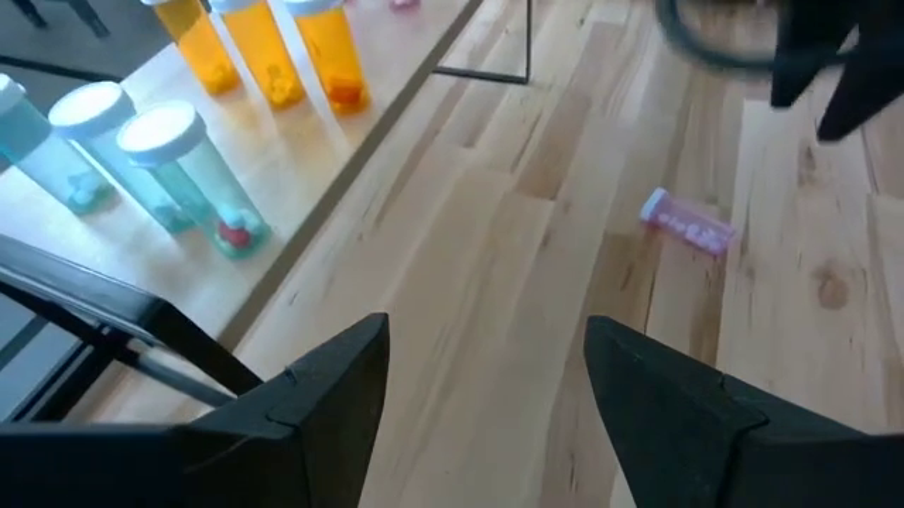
Operator: Which side of the white cap @ (161, 134), right or left from the camera's view, can a gripper come in from sideways with no risk of bumping the pink bottle @ (708, 233)?
Robot: left
Operator: Copying the photo's arrangement of the yellow medicine bottle @ (328, 48) and the pink bottle @ (708, 233) onto a shelf, which side would the pink bottle @ (708, 233) occupy, right or left?
Robot: right
Operator: Advising a photographer using on-camera flash on two matching objects: which risks being underexposed, the pink bottle @ (708, 233) or the white cap @ (161, 134)?
Robot: the pink bottle
Operator: If the yellow medicine bottle @ (328, 48) started tipping sideways toward the white cap @ (161, 134), which side of the yellow medicine bottle @ (328, 48), right or left as the camera sees it, would need a brace?
Robot: left
Operator: If the camera faces along -z, as in OpenGL, which would have the larger z coordinate, the pink bottle @ (708, 233) or the white cap @ (161, 134)?
Robot: the white cap
